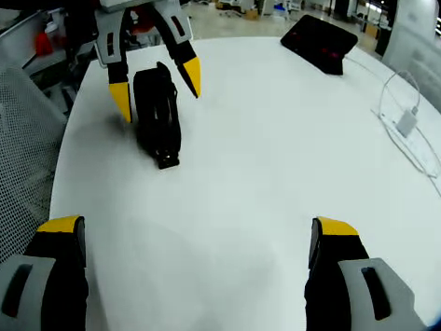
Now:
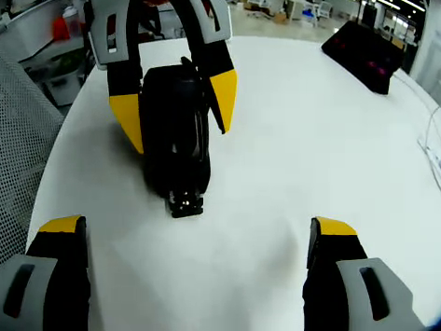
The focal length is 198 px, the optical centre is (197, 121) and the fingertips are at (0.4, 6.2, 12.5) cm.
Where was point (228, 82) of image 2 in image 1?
[195, 65]
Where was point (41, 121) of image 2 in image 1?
[49, 123]
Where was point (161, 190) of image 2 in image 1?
[149, 150]
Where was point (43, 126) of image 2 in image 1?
[51, 127]
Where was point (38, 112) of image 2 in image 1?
[46, 115]
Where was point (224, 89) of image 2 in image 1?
[192, 69]
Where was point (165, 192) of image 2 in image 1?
[152, 151]
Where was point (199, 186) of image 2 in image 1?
[174, 146]
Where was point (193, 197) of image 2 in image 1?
[172, 152]
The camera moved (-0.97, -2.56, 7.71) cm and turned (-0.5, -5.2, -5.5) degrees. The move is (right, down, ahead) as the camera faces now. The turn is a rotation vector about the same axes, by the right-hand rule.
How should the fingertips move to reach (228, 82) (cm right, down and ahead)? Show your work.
Match in image 1: (195, 65)
Lens distortion: too large to triangulate
Depth by eye: about 13.7 cm
Right of the camera = (x - centre x) * depth / focal length = (228 - 197) * 13.7 / 198 = 2.1 cm
Down from the camera = (y - centre y) * depth / focal length = (82 - 121) * 13.7 / 198 = -2.7 cm
From the fingertips = (right, down, depth) - fingertips = (2.1, -2.7, 13.7) - (0.4, 6.2, 12.5) = (1.7, -8.9, 1.2) cm
Between the fingers? no
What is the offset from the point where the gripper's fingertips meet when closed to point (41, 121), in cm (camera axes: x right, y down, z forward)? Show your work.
Match in image 1: (49, 123)
Lens distortion: noticeable, but triangulation still works here
Without the rotation = (49, 123) rotated by (0.5, 5.2, 5.5) degrees = (76, 109)
Shift in x = 76 - 41 = 35 px
Pixels from centre = 76 - 197 = -121 px
Depth = (focal length * move right - pixels from centre * move ahead) / shift = (198 * (-0.97) - (-121) * 7.71) / 35 = (-192.06 - (-932.91)) / 35 = 740.85 / 35 = 21.2 cm
Right of the camera: about -21.7 cm
Down from the camera: about 0.0 cm
From the fingertips = (right, down, depth) - fingertips = (-21.7, 0.0, 21.2) - (0.4, 6.2, 12.5) = (-22.1, -6.2, 8.7) cm
Between the fingers? no
